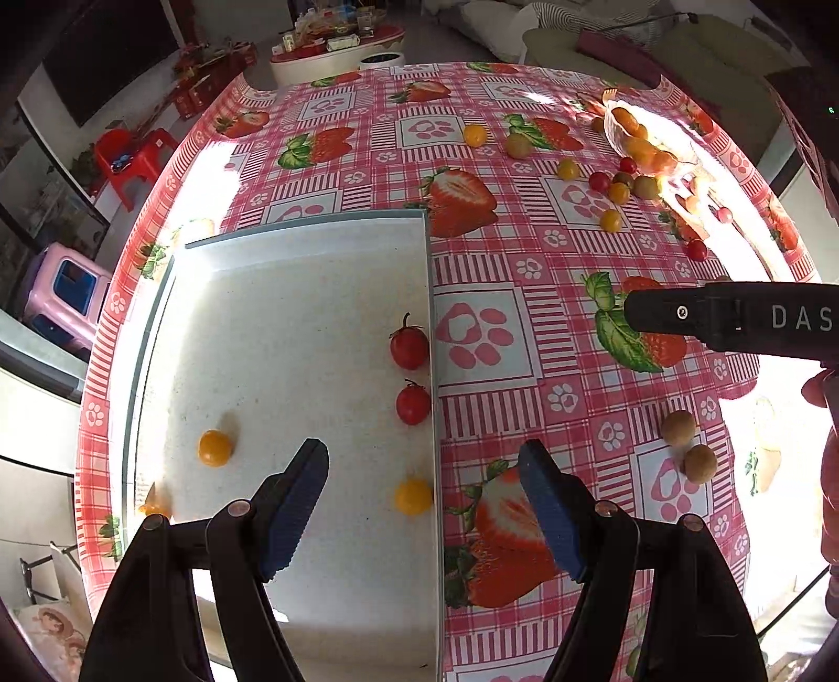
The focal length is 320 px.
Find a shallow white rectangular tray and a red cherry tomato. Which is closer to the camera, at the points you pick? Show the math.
Shallow white rectangular tray: at (269, 330), depth ≈ 20.0 cm
Red cherry tomato: at (409, 342), depth ≈ 17.5 cm
Comparison: 17.5 < 20.0
Closer to the camera: red cherry tomato
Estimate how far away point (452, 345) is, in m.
0.19
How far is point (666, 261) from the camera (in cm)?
21.2
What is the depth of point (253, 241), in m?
0.20
